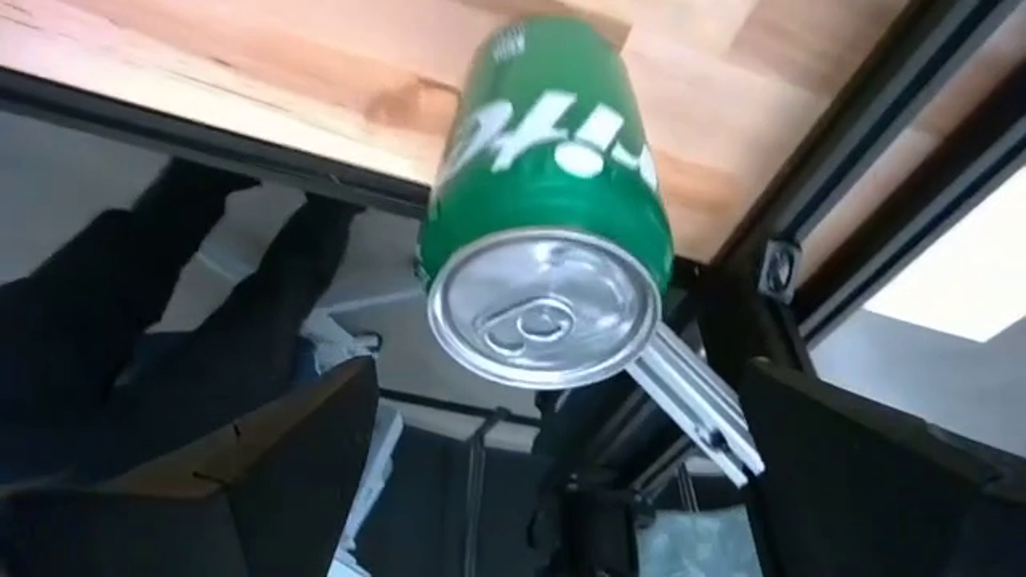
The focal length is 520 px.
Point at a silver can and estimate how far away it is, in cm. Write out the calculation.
Location: (542, 297)
Opposite edges: (428, 308), (659, 308)
Apparent span = 659 - 428 = 231 px
Real span: about 5.6 cm
Depth = focal length * real span / apparent span = 520 * 5.6 / 231 = 12.6 cm
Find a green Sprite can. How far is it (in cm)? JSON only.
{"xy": [547, 242], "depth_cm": 11.2}
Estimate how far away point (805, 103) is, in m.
0.21
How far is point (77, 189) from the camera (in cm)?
123.2
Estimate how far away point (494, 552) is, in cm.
167.7
